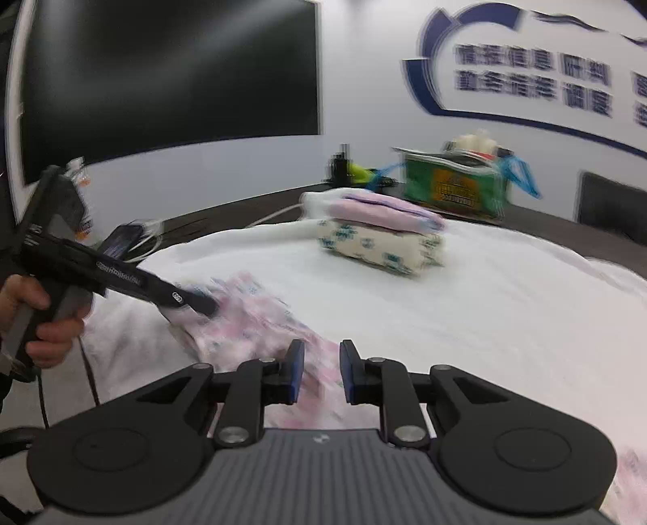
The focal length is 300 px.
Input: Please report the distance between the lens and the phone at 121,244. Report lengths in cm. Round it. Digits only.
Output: 44
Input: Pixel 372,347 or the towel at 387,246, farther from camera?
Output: towel at 387,246
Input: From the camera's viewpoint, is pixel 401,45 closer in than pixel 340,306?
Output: no
